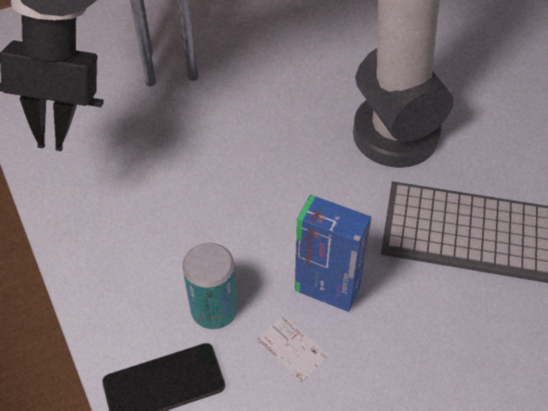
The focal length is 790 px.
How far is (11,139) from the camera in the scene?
4.205ft

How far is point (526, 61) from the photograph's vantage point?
138.2cm

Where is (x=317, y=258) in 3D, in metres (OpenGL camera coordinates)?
(0.056, -0.068, -1.020)

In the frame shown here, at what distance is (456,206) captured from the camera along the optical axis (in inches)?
46.37

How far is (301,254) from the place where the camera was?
1.030m

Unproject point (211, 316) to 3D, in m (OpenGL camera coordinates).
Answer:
(-0.083, -0.146, -1.045)

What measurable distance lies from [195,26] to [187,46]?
0.158 metres

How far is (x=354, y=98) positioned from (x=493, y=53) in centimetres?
27.4

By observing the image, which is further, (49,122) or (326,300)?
(49,122)

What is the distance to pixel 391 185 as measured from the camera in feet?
3.961

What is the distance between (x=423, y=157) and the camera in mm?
1236

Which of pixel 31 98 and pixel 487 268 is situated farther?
pixel 487 268

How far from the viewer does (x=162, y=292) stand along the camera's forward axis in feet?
3.655

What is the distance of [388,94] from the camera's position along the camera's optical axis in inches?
45.40

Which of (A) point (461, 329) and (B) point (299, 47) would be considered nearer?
(A) point (461, 329)

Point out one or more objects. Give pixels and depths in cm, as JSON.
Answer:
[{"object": "can", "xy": [211, 285], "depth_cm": 98.3}, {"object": "keyboard", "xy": [467, 231], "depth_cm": 115.1}]

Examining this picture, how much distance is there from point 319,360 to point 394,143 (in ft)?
1.218

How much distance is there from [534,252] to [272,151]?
16.79 inches
